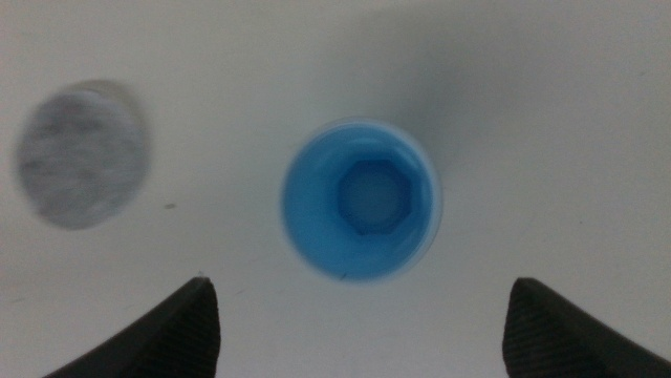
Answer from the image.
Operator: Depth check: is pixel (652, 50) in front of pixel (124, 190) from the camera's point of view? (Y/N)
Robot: Y
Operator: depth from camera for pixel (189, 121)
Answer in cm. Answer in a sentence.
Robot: From the viewpoint of this photo, pixel (189, 121) is 29.5 centimetres away.
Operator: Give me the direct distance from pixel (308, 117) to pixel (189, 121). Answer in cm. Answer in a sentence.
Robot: The estimated distance from pixel (189, 121) to pixel (308, 117) is 7.6 centimetres.
